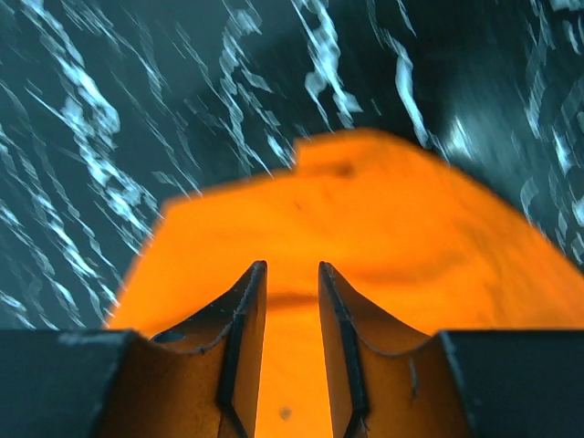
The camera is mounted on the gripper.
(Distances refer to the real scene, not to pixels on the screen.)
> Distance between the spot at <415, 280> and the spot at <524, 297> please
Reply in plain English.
The straight-line distance between the spot at <415, 280> and the spot at <524, 297> is 0.067 m.
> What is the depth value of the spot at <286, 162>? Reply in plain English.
The spot at <286, 162> lies at roughly 0.252 m from the camera.
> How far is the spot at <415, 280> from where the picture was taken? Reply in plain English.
The z-distance from the camera to the spot at <415, 280> is 0.249 m.
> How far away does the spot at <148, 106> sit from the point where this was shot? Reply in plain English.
By my estimate, the spot at <148, 106> is 0.274 m from the camera.
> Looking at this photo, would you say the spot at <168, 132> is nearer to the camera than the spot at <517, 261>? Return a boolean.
False
